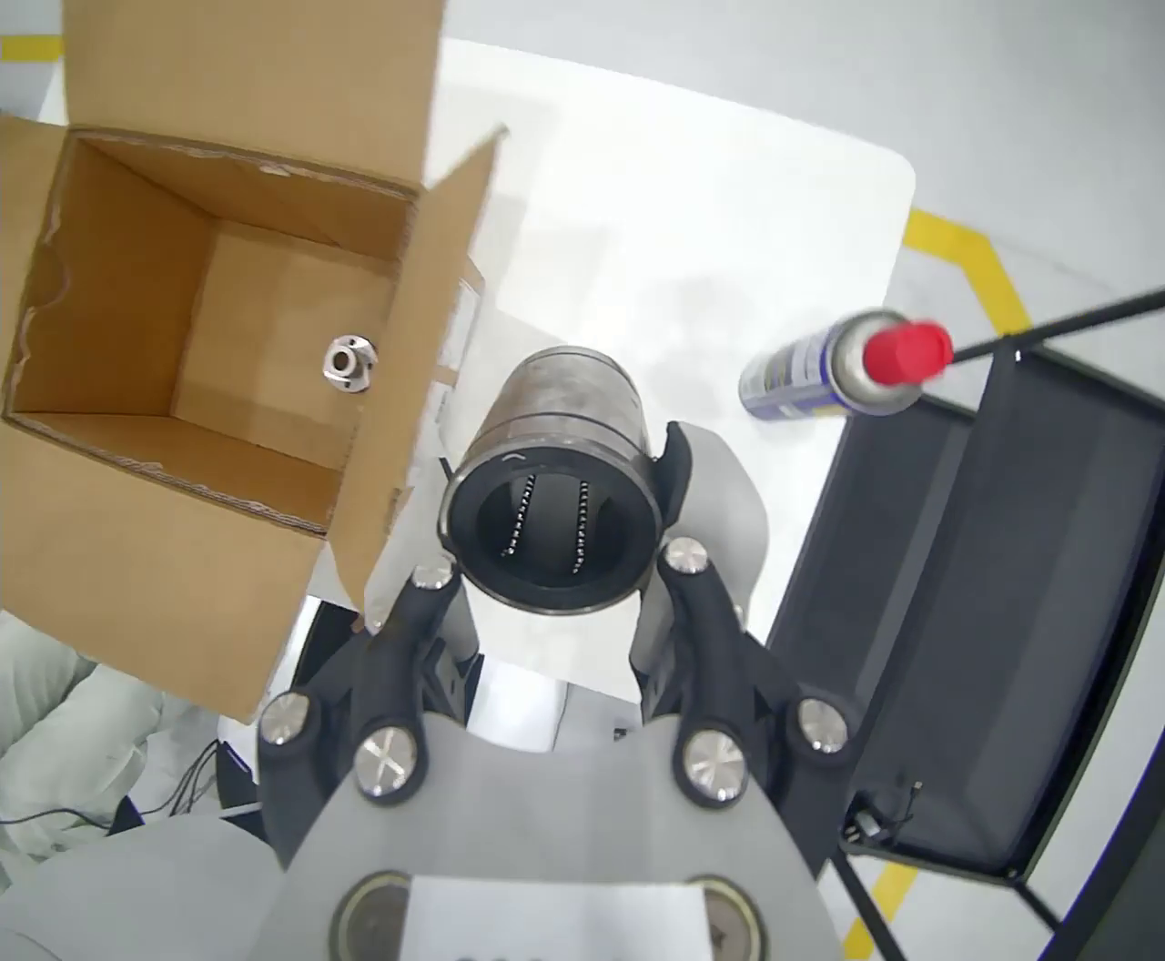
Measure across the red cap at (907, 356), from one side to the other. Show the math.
Real span ≈ 3.3 cm
Edge pixels: (905, 323), (910, 383)
Span in pixels = sqrt((910 - 905)^2 + (383 - 323)^2) = 60 px
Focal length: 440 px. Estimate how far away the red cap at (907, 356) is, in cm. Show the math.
Depth = focal length * real span / span in pixels = 440 * 3.3 / 60 = 24.2 cm
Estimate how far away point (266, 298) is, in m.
0.439
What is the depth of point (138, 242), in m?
0.368
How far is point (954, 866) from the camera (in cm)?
59.1
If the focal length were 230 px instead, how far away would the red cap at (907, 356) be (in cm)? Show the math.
Depth = focal length * real span / span in pixels = 230 * 3.3 / 60 = 12.7 cm
